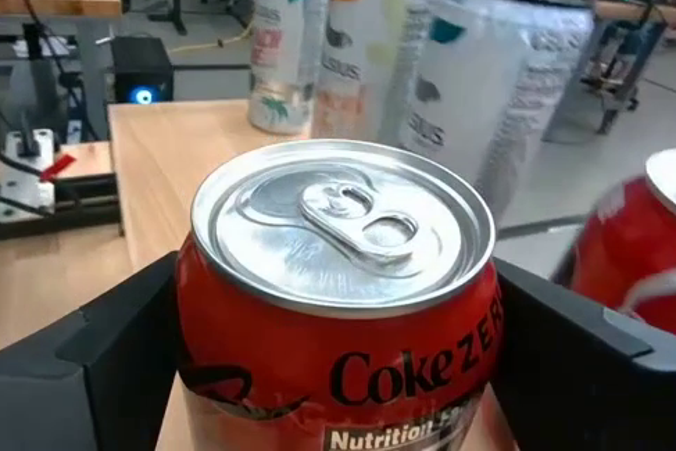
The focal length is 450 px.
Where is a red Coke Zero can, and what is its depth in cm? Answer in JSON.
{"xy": [336, 314], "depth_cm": 6.5}
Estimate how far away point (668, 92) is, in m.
3.946
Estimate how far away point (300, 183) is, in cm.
8.9
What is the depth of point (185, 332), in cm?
8.0
